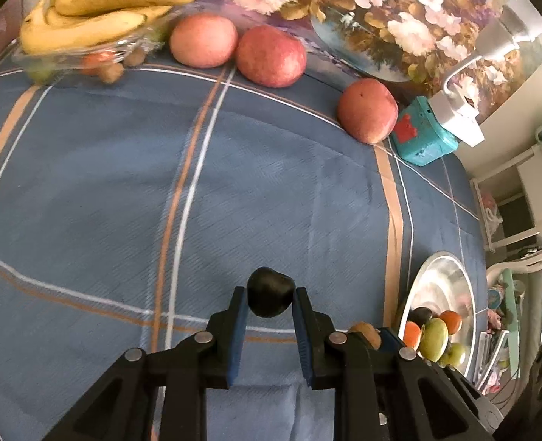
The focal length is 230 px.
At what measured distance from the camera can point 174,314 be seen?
0.440 ft

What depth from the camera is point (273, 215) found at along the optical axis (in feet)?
0.603

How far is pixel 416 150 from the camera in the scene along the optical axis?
0.280m

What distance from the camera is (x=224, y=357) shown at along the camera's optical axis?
68 mm

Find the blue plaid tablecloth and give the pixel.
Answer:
[263, 178]

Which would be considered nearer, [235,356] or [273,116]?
[235,356]

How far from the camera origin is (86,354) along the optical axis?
0.098m

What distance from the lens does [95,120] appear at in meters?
0.146

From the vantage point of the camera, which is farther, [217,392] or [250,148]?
[250,148]

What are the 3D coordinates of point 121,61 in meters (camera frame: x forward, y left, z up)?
(0.159, 0.151, 0.165)

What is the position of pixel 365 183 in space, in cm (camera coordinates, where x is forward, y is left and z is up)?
(23.6, -10.3, 4.1)

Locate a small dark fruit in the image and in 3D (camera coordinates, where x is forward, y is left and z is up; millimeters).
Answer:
(270,292), at (121, 0, -39)

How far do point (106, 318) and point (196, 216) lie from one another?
97mm

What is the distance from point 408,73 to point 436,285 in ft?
1.004

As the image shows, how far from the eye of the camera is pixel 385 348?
13.2cm

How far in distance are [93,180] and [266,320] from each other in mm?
167

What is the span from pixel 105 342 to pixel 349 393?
0.482 ft

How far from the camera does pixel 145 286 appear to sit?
5.20 inches

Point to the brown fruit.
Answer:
[367, 335]

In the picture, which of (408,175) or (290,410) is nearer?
(290,410)
